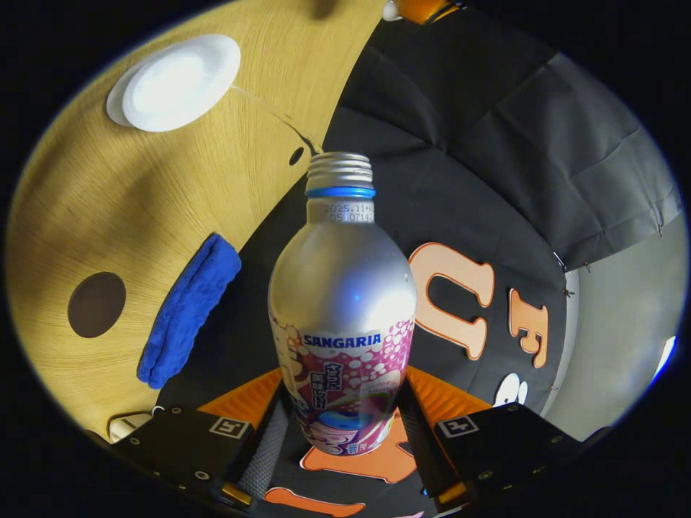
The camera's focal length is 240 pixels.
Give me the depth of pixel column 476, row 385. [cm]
44.9

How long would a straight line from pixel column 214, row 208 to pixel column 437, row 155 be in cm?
64.5

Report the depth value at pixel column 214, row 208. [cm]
30.4

